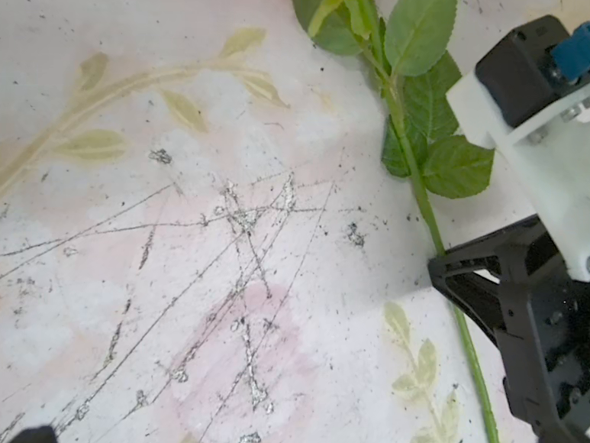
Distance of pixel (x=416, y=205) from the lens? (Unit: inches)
12

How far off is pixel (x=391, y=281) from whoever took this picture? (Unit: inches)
11

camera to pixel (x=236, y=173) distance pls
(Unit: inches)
10

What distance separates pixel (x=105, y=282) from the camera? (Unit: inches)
9

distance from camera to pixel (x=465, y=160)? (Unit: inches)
11

